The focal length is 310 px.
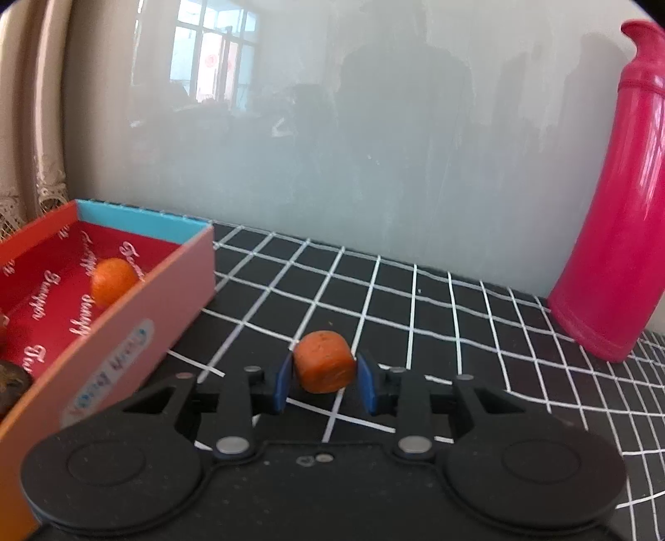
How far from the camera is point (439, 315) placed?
25.4cm

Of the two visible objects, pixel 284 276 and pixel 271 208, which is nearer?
pixel 284 276

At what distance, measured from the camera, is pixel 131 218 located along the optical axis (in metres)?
0.218

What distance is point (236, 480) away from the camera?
0.152ft

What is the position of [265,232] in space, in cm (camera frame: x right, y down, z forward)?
(-6.7, -5.7, 34.2)

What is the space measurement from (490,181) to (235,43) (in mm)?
340

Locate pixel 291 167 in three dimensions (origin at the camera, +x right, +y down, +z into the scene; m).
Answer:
(-0.040, -0.136, 0.344)

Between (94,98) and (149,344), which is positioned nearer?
(149,344)

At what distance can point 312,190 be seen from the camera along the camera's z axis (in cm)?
35.2

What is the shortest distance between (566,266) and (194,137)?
0.491 metres

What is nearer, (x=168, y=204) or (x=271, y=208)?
(x=271, y=208)

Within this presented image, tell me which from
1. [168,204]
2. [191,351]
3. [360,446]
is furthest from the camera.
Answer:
[168,204]

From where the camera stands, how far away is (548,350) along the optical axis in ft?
0.744

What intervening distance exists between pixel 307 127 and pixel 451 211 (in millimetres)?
187

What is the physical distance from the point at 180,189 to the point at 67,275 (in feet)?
0.726

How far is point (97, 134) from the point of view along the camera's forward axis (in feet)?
1.229

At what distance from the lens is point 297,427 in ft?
0.497

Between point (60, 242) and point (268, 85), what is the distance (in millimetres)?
278

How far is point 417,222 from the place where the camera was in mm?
339

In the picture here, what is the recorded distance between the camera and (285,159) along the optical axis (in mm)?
341

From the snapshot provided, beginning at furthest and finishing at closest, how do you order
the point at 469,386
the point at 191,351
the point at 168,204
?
the point at 168,204 > the point at 191,351 > the point at 469,386

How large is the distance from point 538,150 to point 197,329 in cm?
37.5

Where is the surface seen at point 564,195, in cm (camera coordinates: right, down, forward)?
(28.0, -10.2, 27.1)
